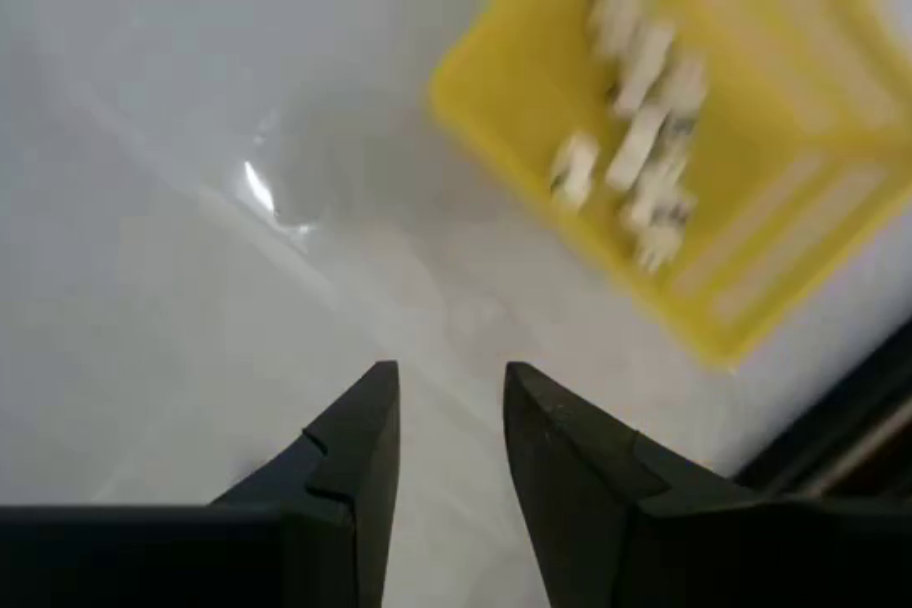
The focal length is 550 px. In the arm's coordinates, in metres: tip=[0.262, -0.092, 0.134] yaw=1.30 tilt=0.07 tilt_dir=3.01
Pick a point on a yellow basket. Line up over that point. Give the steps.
Yellow basket: pixel (720, 186)
Where the gripper would land: (440, 253)
Gap right in the image ≈ 0.122 m
Gap up in the image ≈ 0.030 m
Image right, in the arm's axes = (cos(yaw), sin(yaw)) = (cos(1.30), sin(1.30)) = (0.267, 0.964)
Image up, in the arm's axes = (-sin(yaw), cos(yaw)) = (-0.964, 0.267)
Move = gap right · image right + gap up · image up = 0.122 · (0.267, 0.964) + 0.030 · (-0.964, 0.267) = (0.004, 0.126) m
Goal = tip + move = (0.262, -0.092) + (0.004, 0.126) = (0.266, 0.034) m
Distance to move = √(0.004² + 0.126²) = 0.126 m
Lined up to begin with (within 0.02 m)? 0.126 ≥ 0.02, so no
